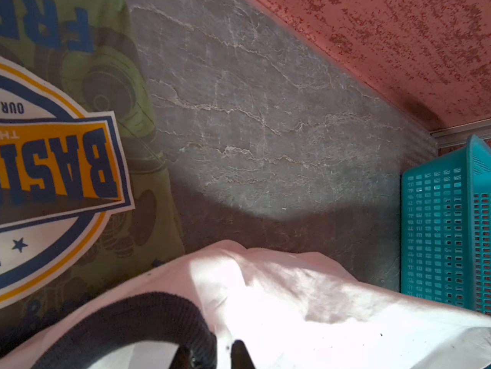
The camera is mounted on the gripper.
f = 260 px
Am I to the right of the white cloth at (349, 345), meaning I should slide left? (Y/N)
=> N
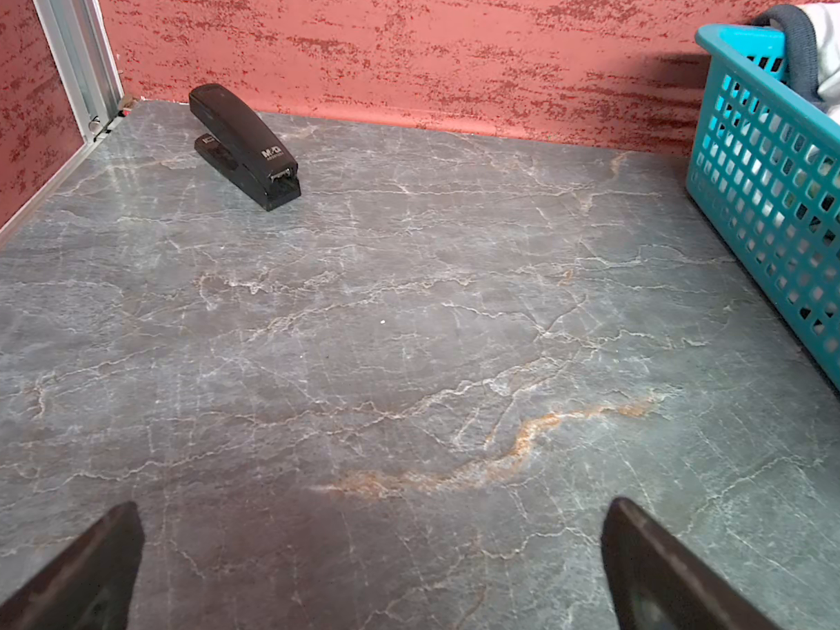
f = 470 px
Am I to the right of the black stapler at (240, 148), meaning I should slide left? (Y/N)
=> Y
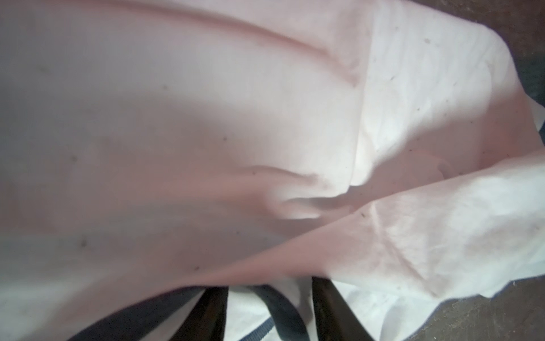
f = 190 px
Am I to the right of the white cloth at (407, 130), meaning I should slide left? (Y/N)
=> N
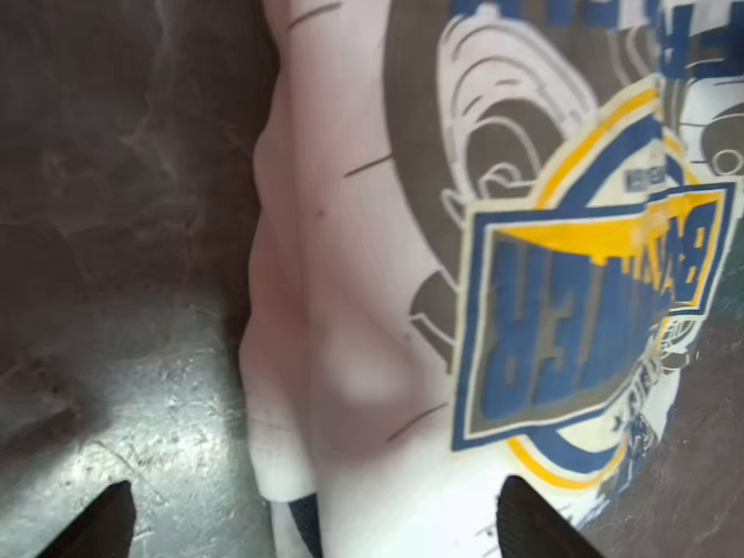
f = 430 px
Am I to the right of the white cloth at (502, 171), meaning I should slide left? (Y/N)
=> N
